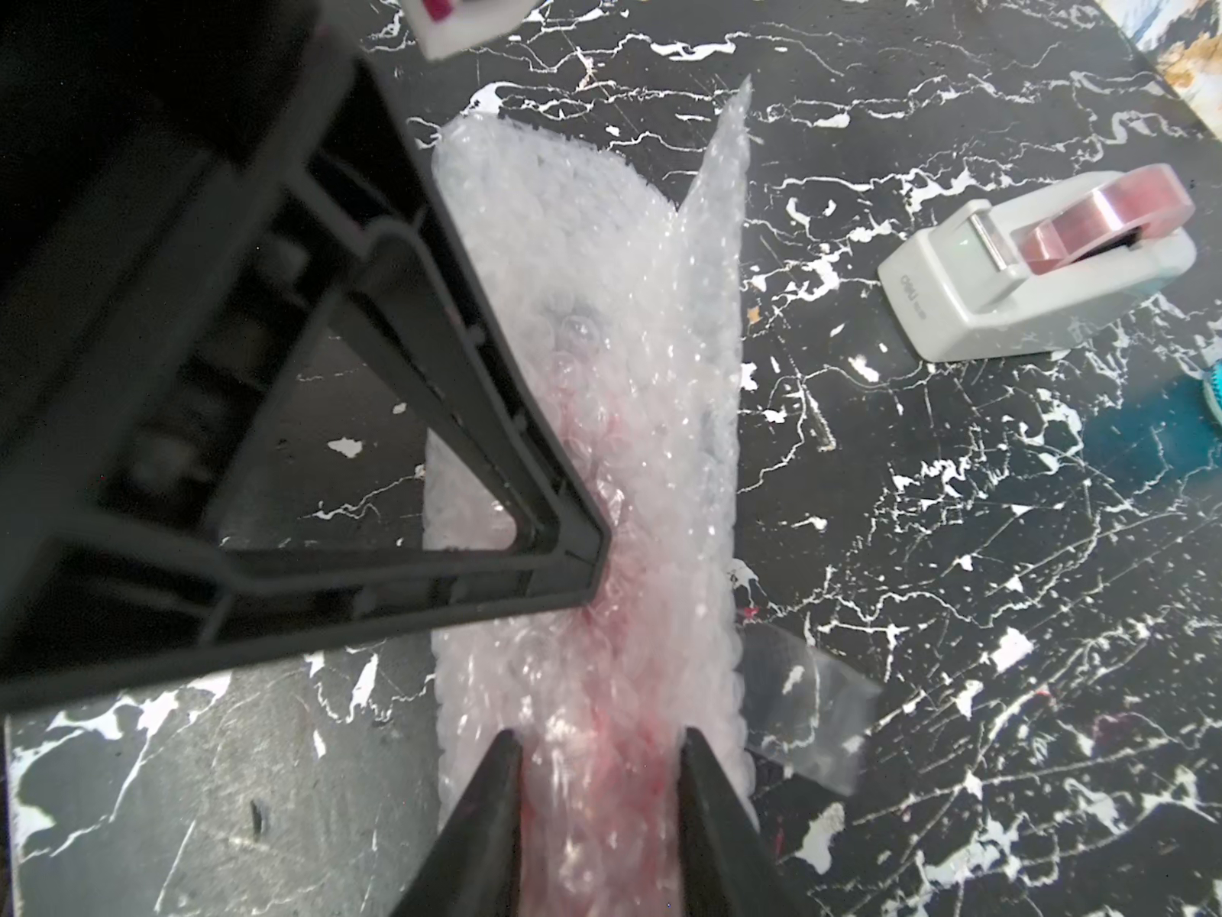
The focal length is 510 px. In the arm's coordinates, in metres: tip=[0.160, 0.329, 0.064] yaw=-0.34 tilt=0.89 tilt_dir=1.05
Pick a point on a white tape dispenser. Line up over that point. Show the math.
White tape dispenser: at (1032, 270)
Spot straight below the gripper: (605, 757)
Error right in the image ≈ 0.189 m
Error up in the image ≈ 0.164 m
Image right, in the arm's axes = (cos(yaw), sin(yaw)) = (cos(-0.34), sin(-0.34)) = (0.943, -0.333)
Image up, in the arm's axes = (-sin(yaw), cos(yaw)) = (0.333, 0.943)
Move = error right × image right + error up × image up = 0.189 × (0.943, -0.333) + 0.164 × (0.333, 0.943) = (0.233, 0.092) m
New position = tip + move = (0.160, 0.329) + (0.233, 0.092) = (0.393, 0.421) m
Distance to move = √(0.233² + 0.092²) = 0.251 m
Already lined up (within 0.02 m)? 0.251 ≥ 0.02, so no
